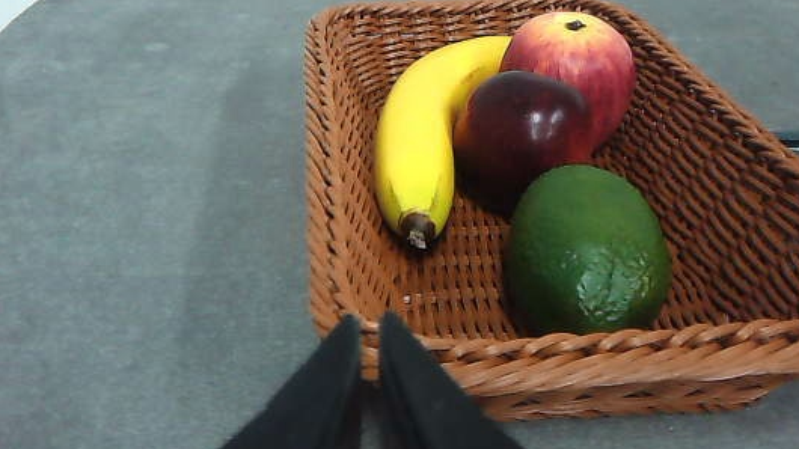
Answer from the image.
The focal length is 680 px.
If a wiper moved rightward across the whole photo, which would it pass later, the yellow banana @ (422,131) or the red-orange fruit @ (573,64)?
A: the yellow banana
B: the red-orange fruit
B

If a vertical line is drawn on the image halfway between the yellow banana @ (422,131) and the red-orange fruit @ (573,64), is the yellow banana @ (422,131) to its left or right?
A: right
B: left
B

If the arm reached for the image centre instead of the avocado @ (587,250), which way would it need to shift to reach the avocado @ (587,250), right or left?
A: right
B: left
A

